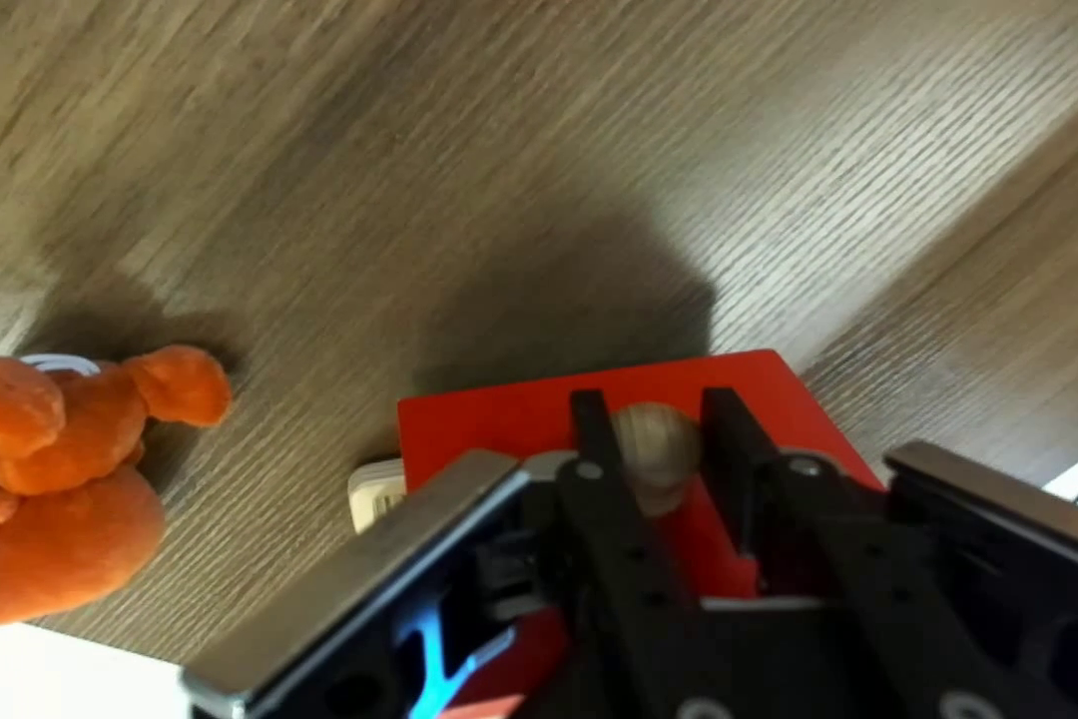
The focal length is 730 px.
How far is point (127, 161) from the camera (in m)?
0.169
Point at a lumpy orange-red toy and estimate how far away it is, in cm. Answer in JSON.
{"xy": [63, 507], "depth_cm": 17.8}
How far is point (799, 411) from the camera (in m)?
0.192
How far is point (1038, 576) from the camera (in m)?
0.104
